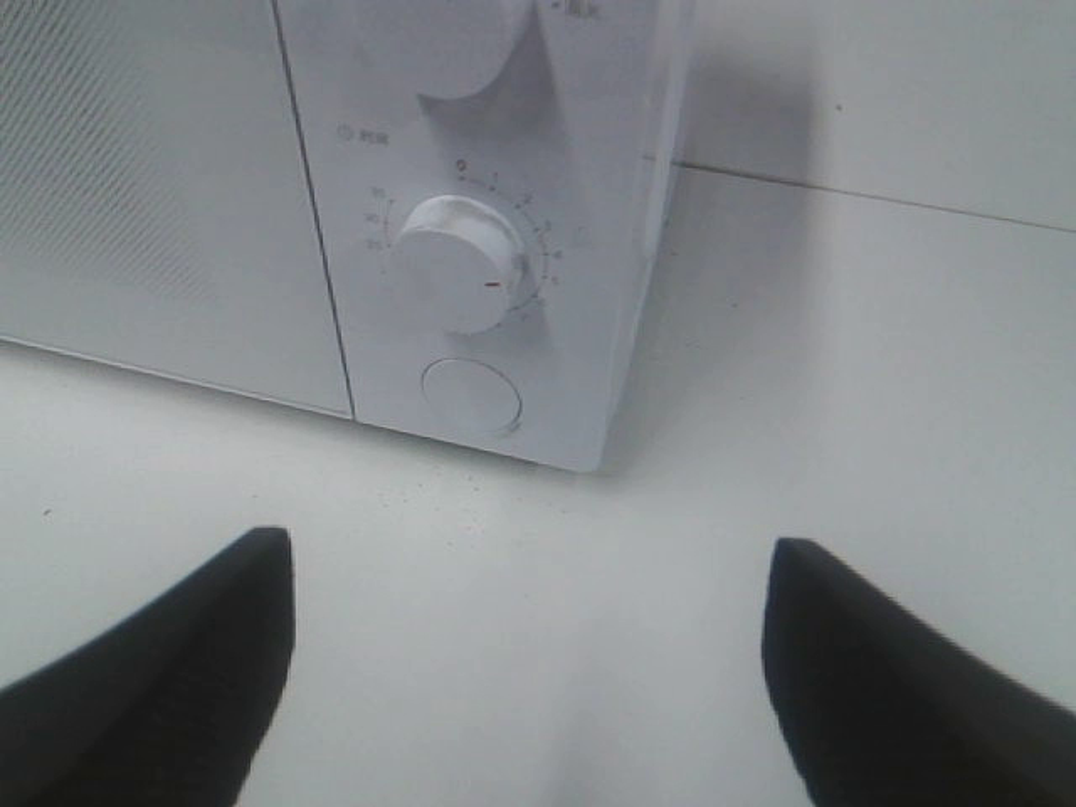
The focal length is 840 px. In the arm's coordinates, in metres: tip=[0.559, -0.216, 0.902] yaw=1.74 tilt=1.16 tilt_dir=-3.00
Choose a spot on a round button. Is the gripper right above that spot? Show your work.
Round button: pixel (473, 399)
Going straight down, the gripper lands: below the picture
Gap right in the picture ≈ -0.013 m
Gap up in the picture ≈ 0.132 m
Picture right, in the arm's axes = (cos(yaw), sin(yaw)) = (cos(1.74), sin(1.74)) = (-0.168, 0.986)
Picture up, in the arm's axes = (-sin(yaw), cos(yaw)) = (-0.986, -0.168)
Move = gap right × picture right + gap up × picture up = -0.013 × (-0.168, 0.986) + 0.132 × (-0.986, -0.168) = (-0.128, -0.035) m
New position = tip + move = (0.559, -0.216) + (-0.128, -0.035) = (0.431, -0.251) m
Length of the move = √((-0.128)² + (-0.035)²) = 0.133 m
Lined up (within 0.02 m)? 0.133 ≥ 0.02, so no
